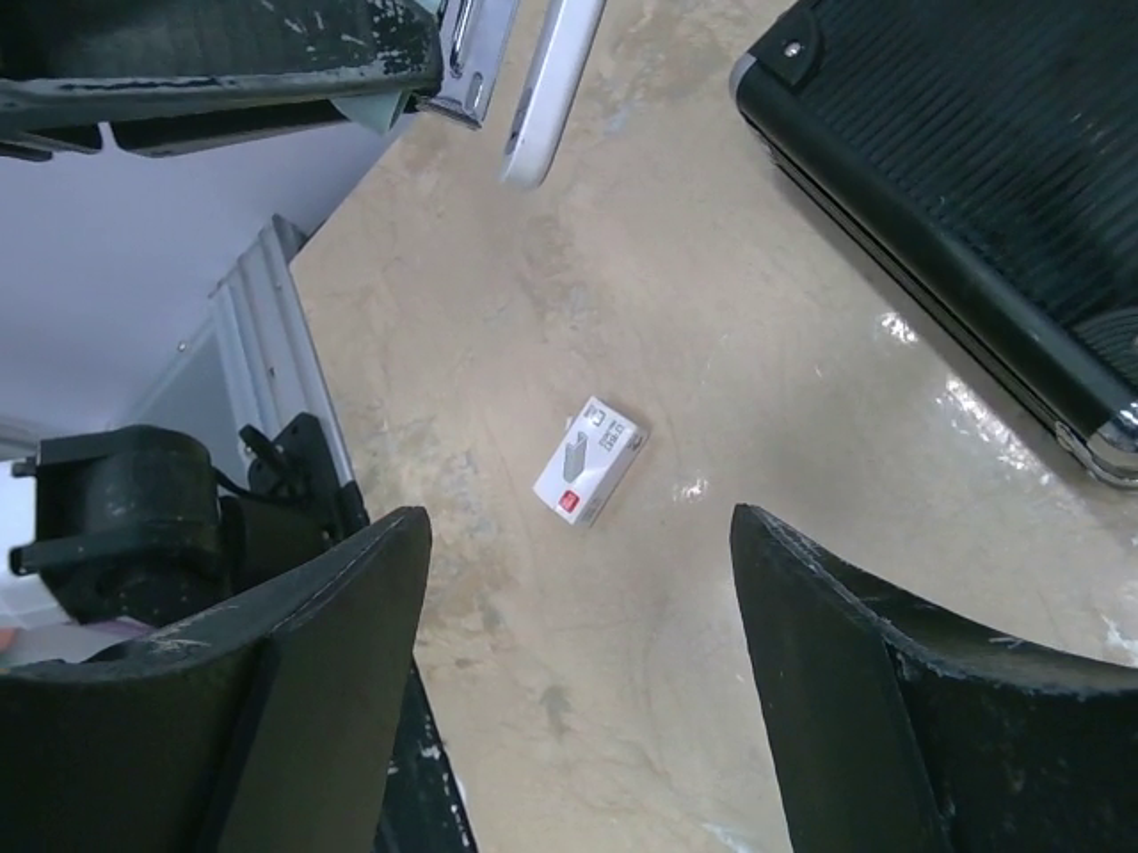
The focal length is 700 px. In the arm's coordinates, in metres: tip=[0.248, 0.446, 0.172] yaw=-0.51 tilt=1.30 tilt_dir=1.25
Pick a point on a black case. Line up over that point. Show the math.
Black case: at (962, 132)
Going straight down, the gripper lands at: (799, 601)
Error right in the picture: about 0.087 m
Error up in the picture: about 0.129 m
Picture right, in the arm's axes = (cos(yaw), sin(yaw)) = (cos(-0.51), sin(-0.51)) = (0.873, -0.488)
Picture up, in the arm's axes = (-sin(yaw), cos(yaw)) = (0.488, 0.873)
Move = error right * picture right + error up * picture up = 0.087 * (0.873, -0.488) + 0.129 * (0.488, 0.873) = (0.139, 0.070) m
Target = tip + move = (0.248, 0.446) + (0.139, 0.070) = (0.387, 0.516) m
Length of the move = sqrt(0.139^2 + 0.070^2) = 0.156 m
Lined up to begin with (within 0.02 m)? 0.156 >= 0.02, so no
